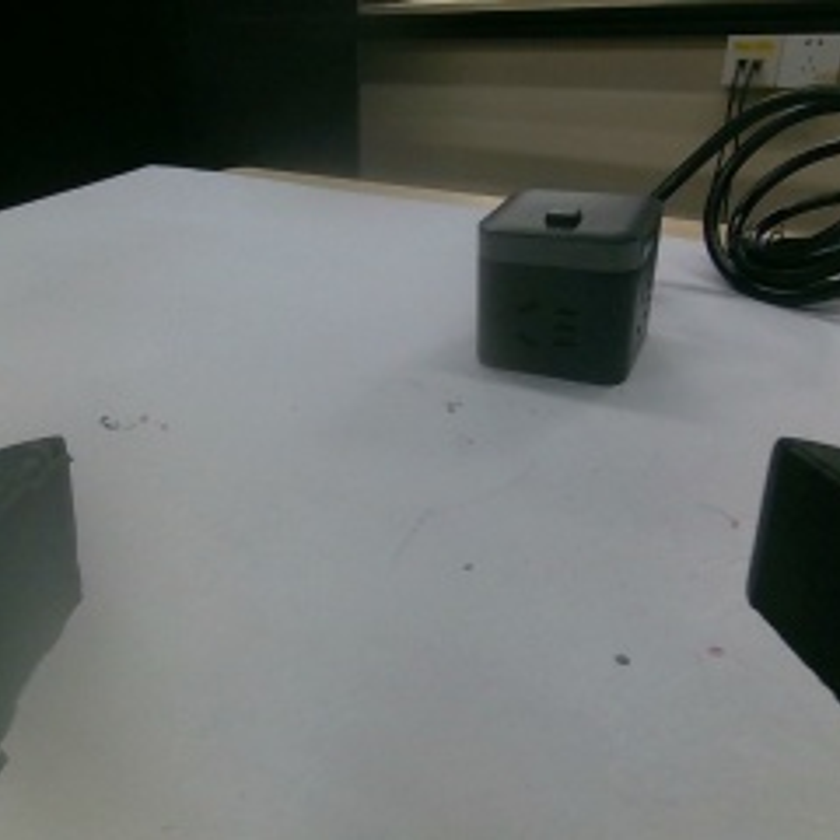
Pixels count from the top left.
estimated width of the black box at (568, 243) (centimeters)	6
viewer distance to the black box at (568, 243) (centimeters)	26
